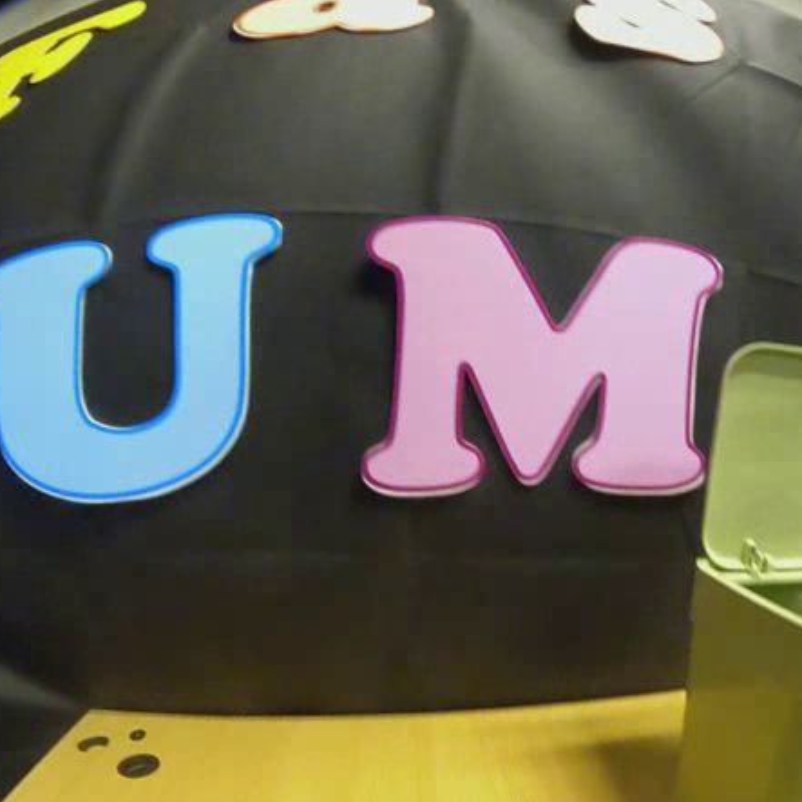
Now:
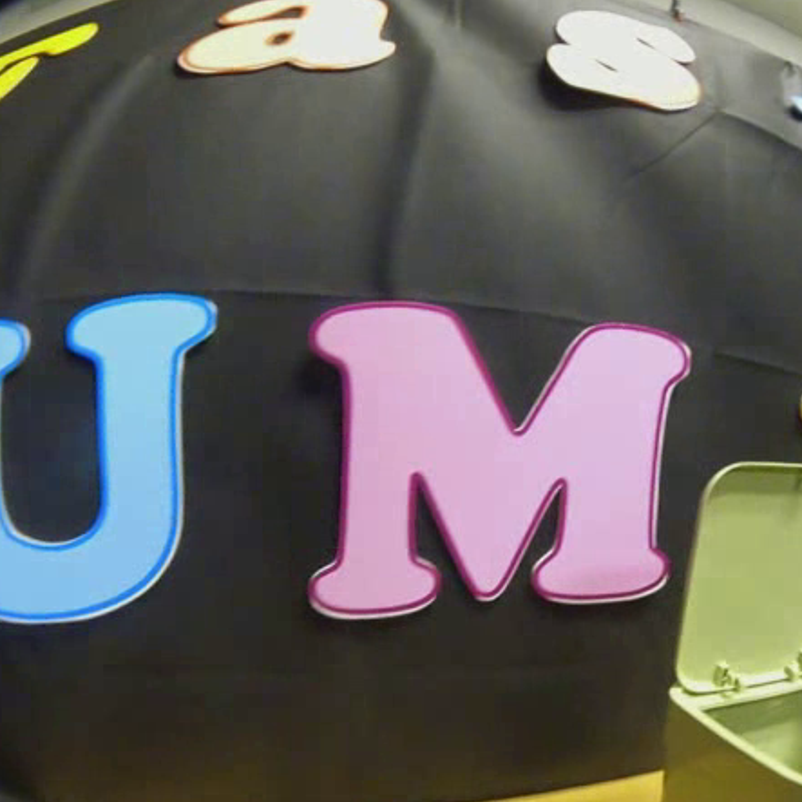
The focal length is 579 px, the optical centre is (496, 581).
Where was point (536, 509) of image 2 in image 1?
[576, 400]
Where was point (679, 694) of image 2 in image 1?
[707, 566]
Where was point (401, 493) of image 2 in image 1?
[449, 380]
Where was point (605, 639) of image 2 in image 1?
[643, 535]
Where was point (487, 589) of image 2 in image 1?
[530, 472]
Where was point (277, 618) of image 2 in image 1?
[330, 501]
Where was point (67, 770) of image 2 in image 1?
[118, 670]
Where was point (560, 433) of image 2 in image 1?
[598, 332]
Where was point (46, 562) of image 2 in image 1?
[119, 443]
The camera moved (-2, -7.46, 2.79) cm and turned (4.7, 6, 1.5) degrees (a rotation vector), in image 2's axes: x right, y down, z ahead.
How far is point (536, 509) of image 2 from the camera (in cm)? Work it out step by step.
In image 1: (576, 400)
Lens distortion: too large to triangulate
Depth ≈ 52.3 cm
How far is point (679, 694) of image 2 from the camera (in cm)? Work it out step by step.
In image 1: (707, 566)
Lens distortion: too large to triangulate
Depth ≈ 40.7 cm
